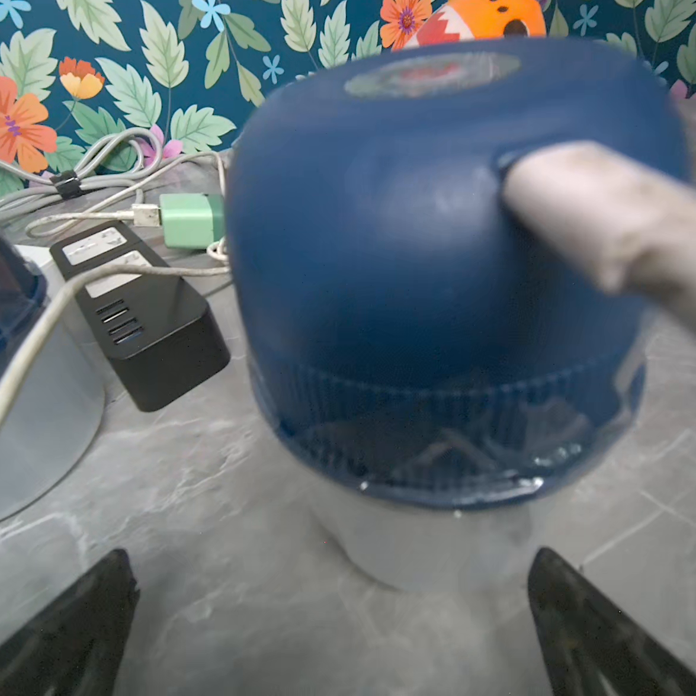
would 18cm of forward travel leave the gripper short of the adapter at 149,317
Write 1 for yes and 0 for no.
0
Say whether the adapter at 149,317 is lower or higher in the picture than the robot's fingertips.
Higher
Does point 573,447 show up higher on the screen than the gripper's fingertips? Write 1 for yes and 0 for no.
1
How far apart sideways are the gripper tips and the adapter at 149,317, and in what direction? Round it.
Left: 3in
